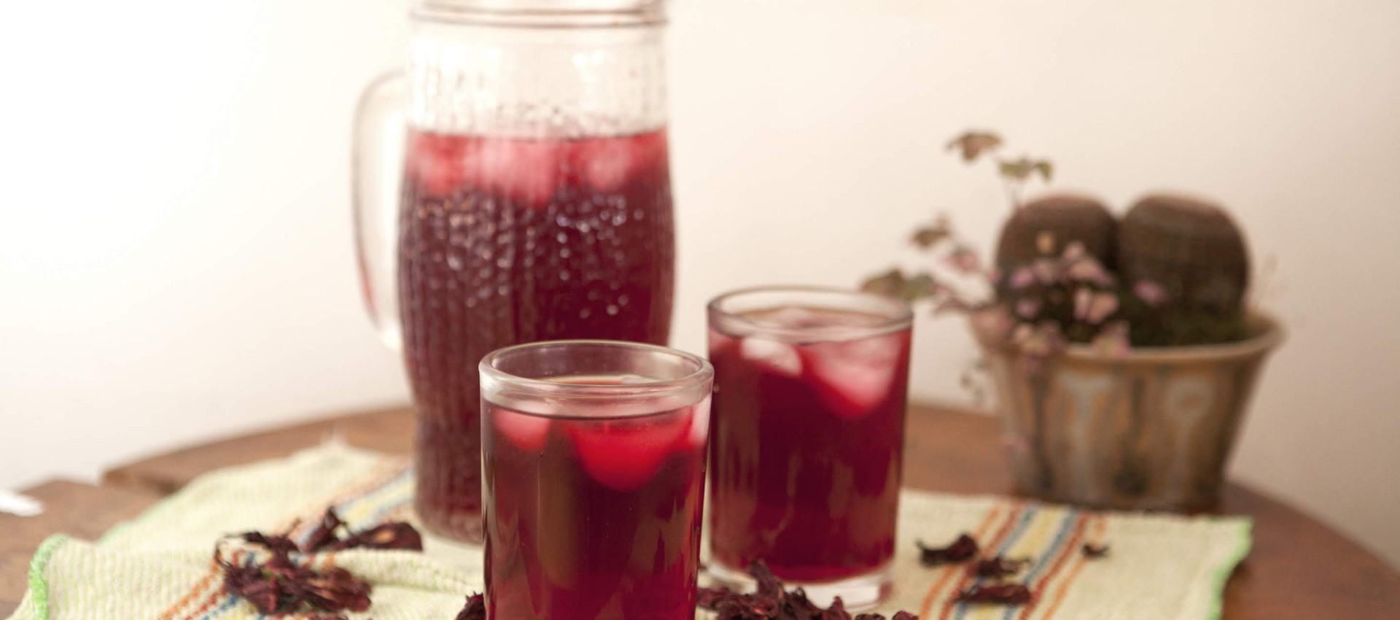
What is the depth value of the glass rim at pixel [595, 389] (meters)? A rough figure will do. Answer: 0.63 meters
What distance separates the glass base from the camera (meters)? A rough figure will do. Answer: 0.72 meters
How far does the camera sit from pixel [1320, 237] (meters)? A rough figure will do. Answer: 1.03 meters
